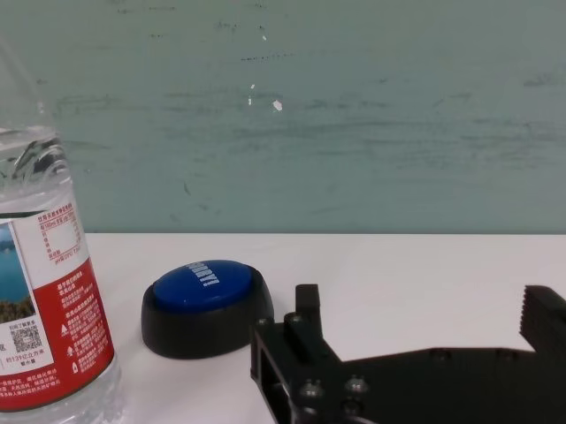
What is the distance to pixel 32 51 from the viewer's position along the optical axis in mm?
531

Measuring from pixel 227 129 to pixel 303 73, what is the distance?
90 mm

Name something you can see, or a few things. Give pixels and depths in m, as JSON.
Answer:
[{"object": "bottle", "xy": [53, 299], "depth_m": 0.229}, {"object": "button", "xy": [205, 296], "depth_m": 0.325}]

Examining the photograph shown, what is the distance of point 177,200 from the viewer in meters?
0.54

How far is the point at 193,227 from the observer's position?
551 millimetres

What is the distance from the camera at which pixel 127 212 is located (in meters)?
0.57

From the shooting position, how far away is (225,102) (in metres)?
0.49

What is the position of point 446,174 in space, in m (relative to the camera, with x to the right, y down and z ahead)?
(0.134, -0.039, 0.463)

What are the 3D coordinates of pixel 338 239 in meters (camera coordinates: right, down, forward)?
(0.043, 0.019, 0.489)

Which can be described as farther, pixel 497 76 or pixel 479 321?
pixel 497 76

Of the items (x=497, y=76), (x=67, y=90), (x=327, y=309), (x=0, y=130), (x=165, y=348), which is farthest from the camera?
(x=67, y=90)

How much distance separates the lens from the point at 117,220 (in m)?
0.57

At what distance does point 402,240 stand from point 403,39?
169 millimetres

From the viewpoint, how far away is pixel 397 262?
430 millimetres

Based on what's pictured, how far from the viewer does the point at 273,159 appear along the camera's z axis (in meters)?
0.50

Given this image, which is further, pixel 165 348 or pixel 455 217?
pixel 455 217

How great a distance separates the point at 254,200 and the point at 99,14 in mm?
223

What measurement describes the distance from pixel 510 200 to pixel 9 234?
0.39 m
